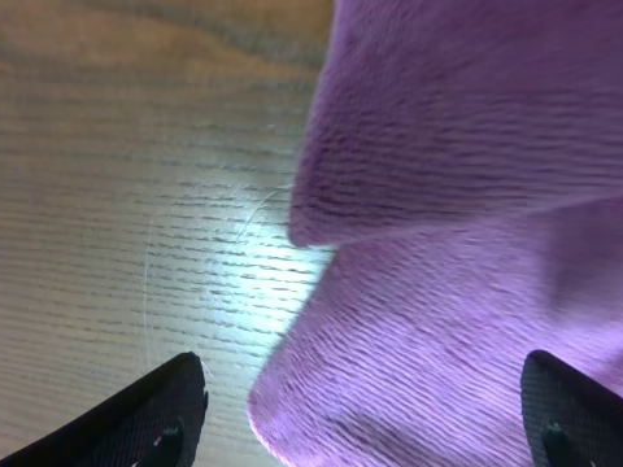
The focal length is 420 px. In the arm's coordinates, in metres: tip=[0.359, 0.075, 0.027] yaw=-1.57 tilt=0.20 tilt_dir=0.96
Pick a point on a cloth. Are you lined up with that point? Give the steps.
Cloth: at (535, 188)
Spot straight below the gripper: (377, 305)
Error right in the image ≈ 0.042 m
Error up in the image ≈ 0.039 m
Image right, in the arm's axes = (cos(yaw), sin(yaw)) = (cos(-1.57), sin(-1.57)) = (0.001, -1.000)
Image up, in the arm's axes = (-sin(yaw), cos(yaw)) = (1.000, 0.001)
Move = error right × image right + error up × image up = 0.042 × (0.001, -1.000) + 0.039 × (1.000, 0.001) = (0.039, -0.042) m
Target = tip + move = (0.359, 0.075) + (0.039, -0.042) = (0.398, 0.033) m
Distance to move = √(0.039² + (-0.042)²) = 0.057 m
Lined up (within 0.02 m)? 0.057 ≥ 0.02, so no
